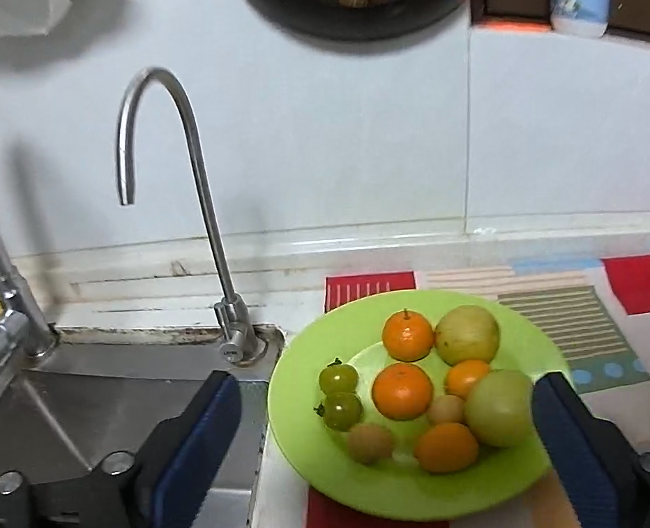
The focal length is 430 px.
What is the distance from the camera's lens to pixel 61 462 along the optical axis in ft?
0.99

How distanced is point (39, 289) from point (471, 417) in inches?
21.14

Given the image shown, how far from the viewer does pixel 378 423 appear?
279 millimetres

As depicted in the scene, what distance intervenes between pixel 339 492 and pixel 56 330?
40.2 cm

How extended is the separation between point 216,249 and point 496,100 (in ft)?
0.91

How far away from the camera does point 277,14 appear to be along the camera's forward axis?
0.31 meters

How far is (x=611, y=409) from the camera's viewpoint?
0.25m

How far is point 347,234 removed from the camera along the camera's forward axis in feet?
1.41

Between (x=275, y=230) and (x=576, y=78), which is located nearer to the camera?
(x=576, y=78)

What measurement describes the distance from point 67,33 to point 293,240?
332 mm

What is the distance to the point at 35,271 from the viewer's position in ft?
1.57

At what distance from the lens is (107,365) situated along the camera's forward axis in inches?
15.77

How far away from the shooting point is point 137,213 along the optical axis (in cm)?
43.6

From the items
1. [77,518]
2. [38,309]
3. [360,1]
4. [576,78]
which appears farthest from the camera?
[38,309]

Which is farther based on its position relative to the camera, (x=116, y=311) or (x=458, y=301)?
(x=116, y=311)

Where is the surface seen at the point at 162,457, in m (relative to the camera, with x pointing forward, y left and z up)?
(0.082, 0.037, -0.041)

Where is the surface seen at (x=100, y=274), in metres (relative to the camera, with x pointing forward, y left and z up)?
(0.467, 0.273, -0.013)
